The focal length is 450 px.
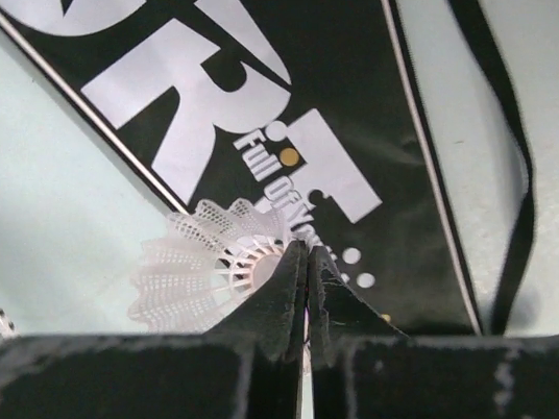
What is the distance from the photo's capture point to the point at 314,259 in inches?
4.88

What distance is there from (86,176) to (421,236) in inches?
9.05

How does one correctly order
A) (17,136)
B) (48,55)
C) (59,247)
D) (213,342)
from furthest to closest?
(59,247) > (17,136) > (48,55) > (213,342)

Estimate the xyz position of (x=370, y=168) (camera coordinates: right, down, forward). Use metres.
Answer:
(0.063, -0.028, 0.302)

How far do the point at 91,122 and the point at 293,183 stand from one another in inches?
4.93

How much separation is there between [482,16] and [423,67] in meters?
0.053

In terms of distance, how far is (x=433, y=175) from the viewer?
0.313 metres

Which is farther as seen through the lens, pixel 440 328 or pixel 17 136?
pixel 440 328

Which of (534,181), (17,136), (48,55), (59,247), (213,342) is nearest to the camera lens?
(213,342)

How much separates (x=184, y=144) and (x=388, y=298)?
18.7 cm

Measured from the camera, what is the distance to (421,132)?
0.990ft

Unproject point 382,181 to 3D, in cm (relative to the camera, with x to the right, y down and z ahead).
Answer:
(7.2, -1.9, 30.7)

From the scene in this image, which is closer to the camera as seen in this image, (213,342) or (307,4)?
(213,342)

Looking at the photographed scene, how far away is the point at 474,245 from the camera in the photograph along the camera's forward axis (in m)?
0.352

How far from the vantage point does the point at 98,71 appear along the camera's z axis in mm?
251

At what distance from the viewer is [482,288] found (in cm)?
36.7

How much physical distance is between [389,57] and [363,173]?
0.077 metres

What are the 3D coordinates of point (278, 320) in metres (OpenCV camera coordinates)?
(0.000, 0.020, 0.083)

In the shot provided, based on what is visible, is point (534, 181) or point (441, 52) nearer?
point (441, 52)

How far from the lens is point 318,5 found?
26.5 centimetres

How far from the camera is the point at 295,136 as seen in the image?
0.285 metres

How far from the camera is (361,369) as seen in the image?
0.110ft

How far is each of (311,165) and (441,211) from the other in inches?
4.24
